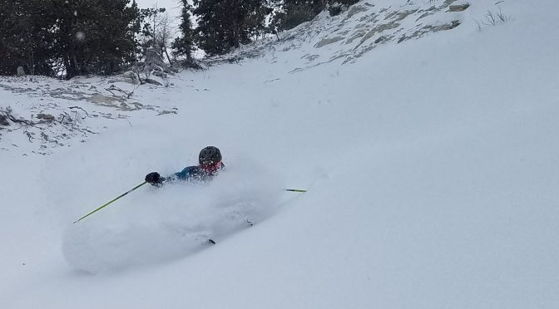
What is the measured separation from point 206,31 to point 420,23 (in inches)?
829

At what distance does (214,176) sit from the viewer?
4.96 m

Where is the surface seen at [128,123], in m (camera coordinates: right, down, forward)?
(-4.40, -0.91, 10.95)

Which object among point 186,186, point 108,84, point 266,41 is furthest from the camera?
point 266,41

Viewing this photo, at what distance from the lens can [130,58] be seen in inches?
832

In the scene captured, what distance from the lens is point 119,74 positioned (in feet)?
55.2

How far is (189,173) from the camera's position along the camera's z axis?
195 inches

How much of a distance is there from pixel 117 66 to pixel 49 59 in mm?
3350

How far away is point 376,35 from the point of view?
13.4 metres

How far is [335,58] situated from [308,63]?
2085 mm

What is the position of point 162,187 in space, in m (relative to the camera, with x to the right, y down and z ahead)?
(-1.47, 0.41, 4.71)

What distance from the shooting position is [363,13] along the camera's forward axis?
18.0 metres

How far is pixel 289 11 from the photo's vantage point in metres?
27.0

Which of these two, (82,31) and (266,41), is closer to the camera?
(82,31)

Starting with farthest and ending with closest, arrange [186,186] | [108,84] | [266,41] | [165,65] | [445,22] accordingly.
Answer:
[266,41] → [165,65] → [108,84] → [445,22] → [186,186]

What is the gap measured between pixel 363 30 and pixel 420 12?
2969mm

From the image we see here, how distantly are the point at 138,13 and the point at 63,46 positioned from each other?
5.21m

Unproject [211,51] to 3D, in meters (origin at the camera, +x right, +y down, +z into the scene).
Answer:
(-5.25, -8.02, 29.08)

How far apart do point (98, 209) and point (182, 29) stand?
2514 cm

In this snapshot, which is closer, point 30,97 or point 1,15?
point 30,97

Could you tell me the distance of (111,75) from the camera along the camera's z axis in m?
16.8

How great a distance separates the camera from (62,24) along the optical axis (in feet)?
55.7
